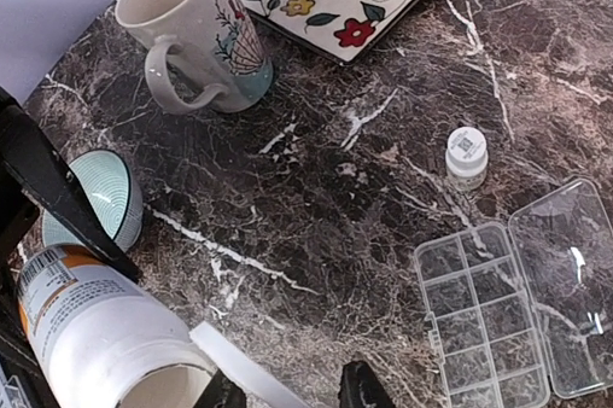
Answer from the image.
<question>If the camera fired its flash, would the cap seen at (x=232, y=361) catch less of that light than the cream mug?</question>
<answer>no</answer>
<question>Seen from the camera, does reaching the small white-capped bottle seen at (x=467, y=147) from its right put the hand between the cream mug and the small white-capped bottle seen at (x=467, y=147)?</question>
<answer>no</answer>
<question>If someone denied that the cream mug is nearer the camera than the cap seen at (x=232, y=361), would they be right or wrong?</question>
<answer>right</answer>
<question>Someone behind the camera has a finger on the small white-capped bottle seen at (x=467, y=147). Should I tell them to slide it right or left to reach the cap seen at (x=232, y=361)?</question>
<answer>left</answer>
